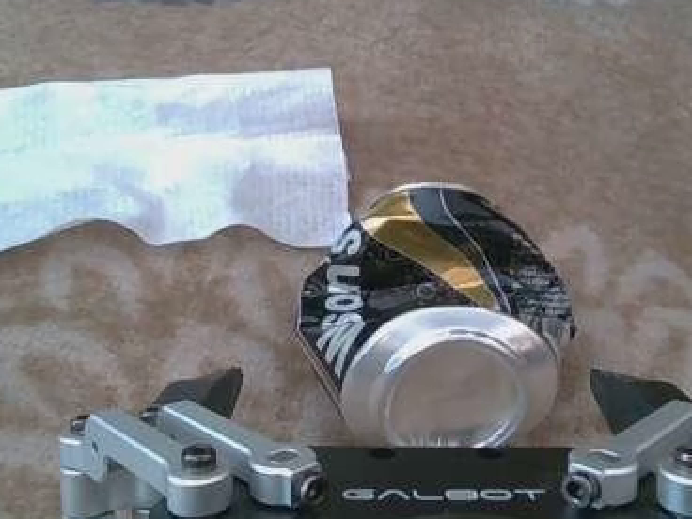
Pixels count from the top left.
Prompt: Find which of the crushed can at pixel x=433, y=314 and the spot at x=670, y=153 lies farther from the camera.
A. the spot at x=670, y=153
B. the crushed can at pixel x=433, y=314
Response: A.

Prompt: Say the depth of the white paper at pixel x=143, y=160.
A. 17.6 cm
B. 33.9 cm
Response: B.

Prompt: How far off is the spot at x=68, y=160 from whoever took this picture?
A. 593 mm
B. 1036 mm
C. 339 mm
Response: C.

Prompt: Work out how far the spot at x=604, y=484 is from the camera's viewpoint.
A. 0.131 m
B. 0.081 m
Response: A.

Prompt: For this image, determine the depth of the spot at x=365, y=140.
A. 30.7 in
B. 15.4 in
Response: B.

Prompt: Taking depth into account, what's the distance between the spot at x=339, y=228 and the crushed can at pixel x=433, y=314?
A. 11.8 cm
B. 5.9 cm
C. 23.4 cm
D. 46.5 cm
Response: A.

